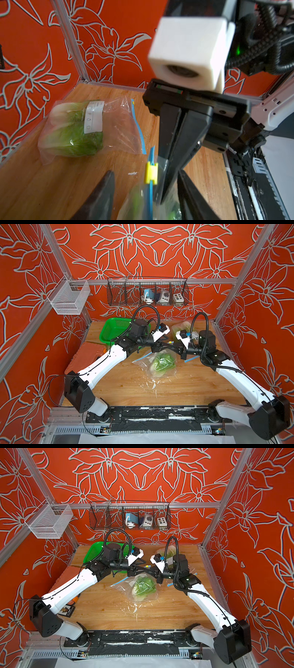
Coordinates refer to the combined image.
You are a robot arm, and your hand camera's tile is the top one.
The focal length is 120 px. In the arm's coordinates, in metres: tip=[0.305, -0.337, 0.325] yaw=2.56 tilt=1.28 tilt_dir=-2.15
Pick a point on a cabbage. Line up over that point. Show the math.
Cabbage: at (71, 131)
Spot straight below the gripper: (147, 176)
Error right in the image ≈ -0.229 m
Error up in the image ≈ 0.188 m
Image right, in the arm's axes = (cos(yaw), sin(yaw)) = (cos(2.56), sin(2.56)) = (-0.836, 0.549)
Image up, in the arm's axes = (-sin(yaw), cos(yaw)) = (-0.549, -0.836)
Move = error right × image right + error up × image up = -0.229 × (-0.836, 0.549) + 0.188 × (-0.549, -0.836) = (0.088, -0.283) m
New position = tip + move = (0.305, -0.337) + (0.088, -0.283) = (0.393, -0.620) m
Length of the move = √(0.088² + (-0.283)²) = 0.296 m
Lined up before the move (within 0.02 m)? 0.296 ≥ 0.02, so no
